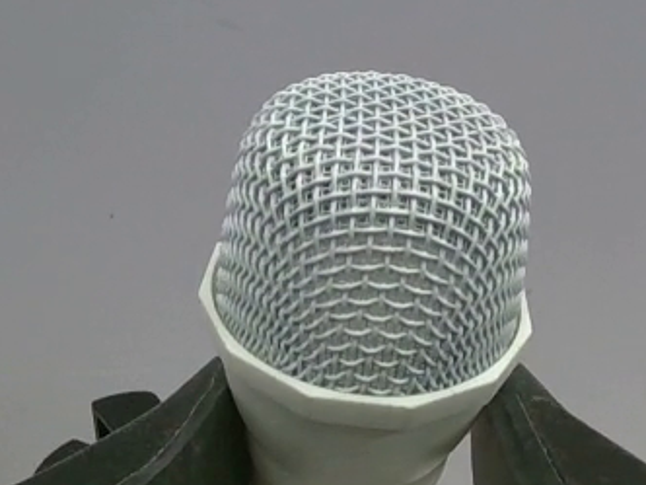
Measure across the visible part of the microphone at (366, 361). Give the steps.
True span ≈ 4.1 cm
Edges: (206, 316), (491, 396)
Apparent span = sqrt((491 - 206)^2 + (396 - 316)^2) = 296 px
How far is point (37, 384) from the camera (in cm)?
27.2
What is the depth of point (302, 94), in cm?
10.2
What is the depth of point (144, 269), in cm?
25.4
